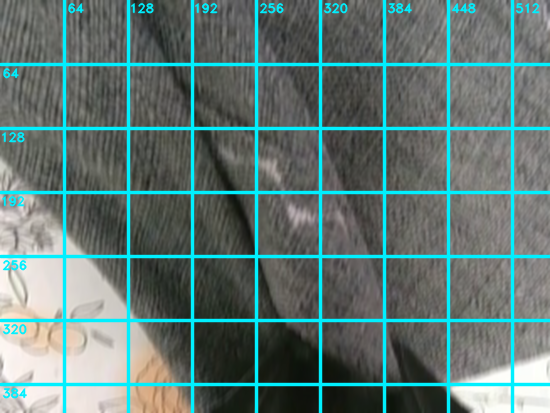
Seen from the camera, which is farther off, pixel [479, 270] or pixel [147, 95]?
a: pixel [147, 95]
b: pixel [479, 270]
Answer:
b
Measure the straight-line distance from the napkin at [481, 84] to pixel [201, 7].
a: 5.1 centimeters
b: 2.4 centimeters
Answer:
a
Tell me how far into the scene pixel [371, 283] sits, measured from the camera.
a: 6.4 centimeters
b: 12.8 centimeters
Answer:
b
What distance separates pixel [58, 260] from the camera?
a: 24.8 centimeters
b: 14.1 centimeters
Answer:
b
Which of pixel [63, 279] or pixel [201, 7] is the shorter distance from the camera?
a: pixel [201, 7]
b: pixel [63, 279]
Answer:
a
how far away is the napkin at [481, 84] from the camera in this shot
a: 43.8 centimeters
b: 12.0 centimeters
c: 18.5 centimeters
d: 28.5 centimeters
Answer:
b
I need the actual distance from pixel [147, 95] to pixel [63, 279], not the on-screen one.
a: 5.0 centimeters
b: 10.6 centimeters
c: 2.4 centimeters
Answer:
a
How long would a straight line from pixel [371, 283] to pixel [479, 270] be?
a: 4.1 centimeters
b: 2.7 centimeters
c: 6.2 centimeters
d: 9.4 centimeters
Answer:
b
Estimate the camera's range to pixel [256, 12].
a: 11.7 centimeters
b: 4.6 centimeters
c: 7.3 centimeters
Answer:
a
